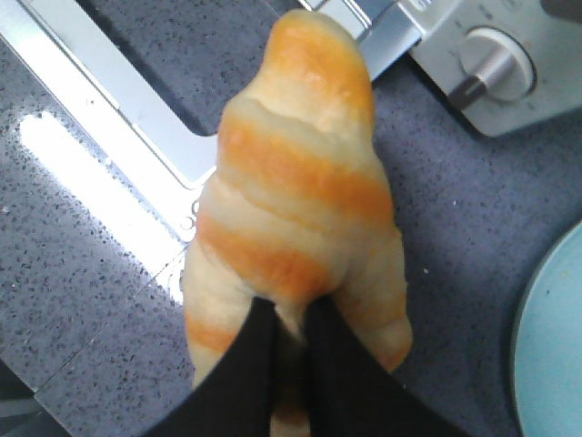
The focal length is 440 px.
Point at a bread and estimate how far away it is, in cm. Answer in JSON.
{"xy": [296, 227], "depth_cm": 11.2}
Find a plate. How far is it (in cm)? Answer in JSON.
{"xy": [548, 323], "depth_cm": 28.2}
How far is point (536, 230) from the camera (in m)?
0.287
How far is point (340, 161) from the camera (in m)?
0.117
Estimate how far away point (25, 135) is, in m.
0.245
